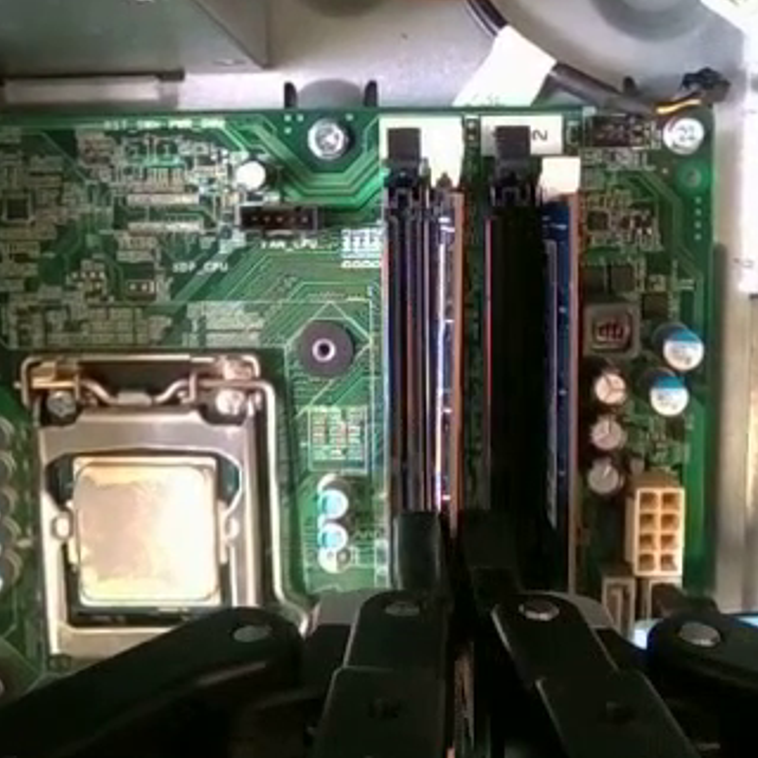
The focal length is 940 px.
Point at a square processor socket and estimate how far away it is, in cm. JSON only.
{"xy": [145, 508], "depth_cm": 19.6}
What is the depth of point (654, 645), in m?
0.10
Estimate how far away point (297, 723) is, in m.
0.10
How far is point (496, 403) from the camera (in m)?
0.17
